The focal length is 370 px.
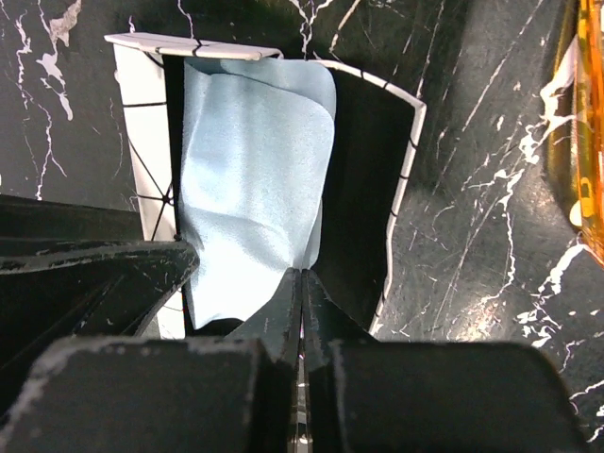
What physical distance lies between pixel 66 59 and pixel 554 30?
0.173 m

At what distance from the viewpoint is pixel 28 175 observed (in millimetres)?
184

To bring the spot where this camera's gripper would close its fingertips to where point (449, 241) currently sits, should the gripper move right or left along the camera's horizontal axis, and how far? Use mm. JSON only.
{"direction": "right", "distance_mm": 62}

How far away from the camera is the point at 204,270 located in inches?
6.21

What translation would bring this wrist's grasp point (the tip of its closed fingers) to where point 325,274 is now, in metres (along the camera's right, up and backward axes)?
(0.010, 0.000, -0.016)

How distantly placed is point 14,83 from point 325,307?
163mm

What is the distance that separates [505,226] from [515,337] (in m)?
0.065

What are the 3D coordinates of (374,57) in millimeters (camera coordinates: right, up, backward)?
(23, 58, -123)

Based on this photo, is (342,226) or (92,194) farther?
(92,194)

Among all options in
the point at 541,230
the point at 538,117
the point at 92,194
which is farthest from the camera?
the point at 92,194

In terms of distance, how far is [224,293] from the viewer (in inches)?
6.41

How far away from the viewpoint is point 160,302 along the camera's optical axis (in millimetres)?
140

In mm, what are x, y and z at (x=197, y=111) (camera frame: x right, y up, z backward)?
(-38, 42, -130)

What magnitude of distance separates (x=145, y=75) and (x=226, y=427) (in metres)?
0.113

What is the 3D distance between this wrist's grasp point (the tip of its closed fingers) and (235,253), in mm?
29

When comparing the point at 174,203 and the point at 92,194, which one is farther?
the point at 92,194

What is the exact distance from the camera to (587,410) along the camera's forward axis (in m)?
0.194

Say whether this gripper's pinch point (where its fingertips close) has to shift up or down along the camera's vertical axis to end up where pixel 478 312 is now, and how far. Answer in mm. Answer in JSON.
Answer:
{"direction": "down", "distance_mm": 19}

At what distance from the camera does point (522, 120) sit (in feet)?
0.406

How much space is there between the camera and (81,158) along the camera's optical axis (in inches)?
6.72

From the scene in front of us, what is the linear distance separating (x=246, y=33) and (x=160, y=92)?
1.46 inches

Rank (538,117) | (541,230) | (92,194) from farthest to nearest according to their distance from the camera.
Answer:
(92,194), (541,230), (538,117)

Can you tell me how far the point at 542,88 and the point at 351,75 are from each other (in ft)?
0.201

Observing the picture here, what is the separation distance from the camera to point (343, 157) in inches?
5.51

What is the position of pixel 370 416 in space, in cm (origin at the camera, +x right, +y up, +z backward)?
(0.5, -1.6, -3.1)

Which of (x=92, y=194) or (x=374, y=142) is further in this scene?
(x=92, y=194)

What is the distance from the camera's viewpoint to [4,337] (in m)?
0.096
